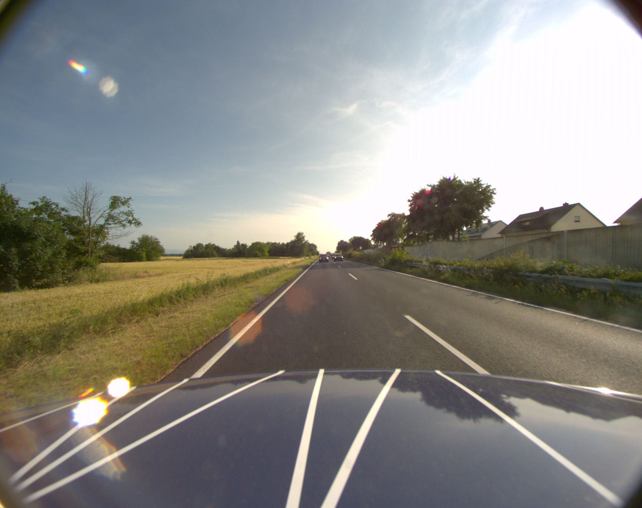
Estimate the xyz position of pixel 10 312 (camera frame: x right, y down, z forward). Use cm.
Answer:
(-1188, 214, 859)

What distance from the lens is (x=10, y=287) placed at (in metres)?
14.3

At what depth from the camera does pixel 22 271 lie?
589 inches

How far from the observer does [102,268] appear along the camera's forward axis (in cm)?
2305

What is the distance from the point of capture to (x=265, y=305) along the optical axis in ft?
25.2

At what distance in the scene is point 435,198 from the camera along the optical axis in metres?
42.1

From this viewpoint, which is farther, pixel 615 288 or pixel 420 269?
pixel 420 269

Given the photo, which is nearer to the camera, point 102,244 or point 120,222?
point 102,244

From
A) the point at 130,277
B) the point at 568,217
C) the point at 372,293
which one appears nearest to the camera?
the point at 372,293

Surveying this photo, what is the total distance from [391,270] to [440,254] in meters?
22.3

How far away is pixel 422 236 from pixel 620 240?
3627cm

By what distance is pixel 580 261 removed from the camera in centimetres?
1705

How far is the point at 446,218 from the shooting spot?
37656mm

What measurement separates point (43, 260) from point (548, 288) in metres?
27.1

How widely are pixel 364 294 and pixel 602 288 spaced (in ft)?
21.1

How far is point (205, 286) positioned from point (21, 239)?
43.9ft

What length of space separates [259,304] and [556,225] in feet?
180

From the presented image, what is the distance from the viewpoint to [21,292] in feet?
44.0

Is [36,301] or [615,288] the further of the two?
[36,301]

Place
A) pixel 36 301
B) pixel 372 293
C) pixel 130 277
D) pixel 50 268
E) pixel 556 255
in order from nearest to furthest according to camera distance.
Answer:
pixel 372 293, pixel 36 301, pixel 50 268, pixel 556 255, pixel 130 277

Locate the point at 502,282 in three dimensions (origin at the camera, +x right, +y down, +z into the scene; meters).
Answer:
(6.97, 1.02, 8.72)

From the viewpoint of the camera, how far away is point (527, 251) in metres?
21.5

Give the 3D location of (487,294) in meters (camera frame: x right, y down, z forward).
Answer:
(6.19, 1.41, 8.44)
